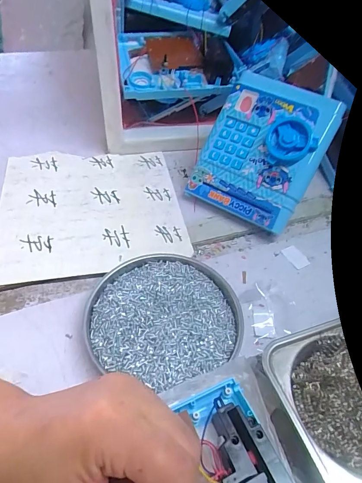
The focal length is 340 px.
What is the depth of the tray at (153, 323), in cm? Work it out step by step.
Endpoints: (84, 323), (243, 323)
Real size ≈ 14.6 cm
Size in the image = 243 - 84 = 159 px
Distance = focal length * real size / size in the image = 340 * 14.6 / 159 = 31.2 cm
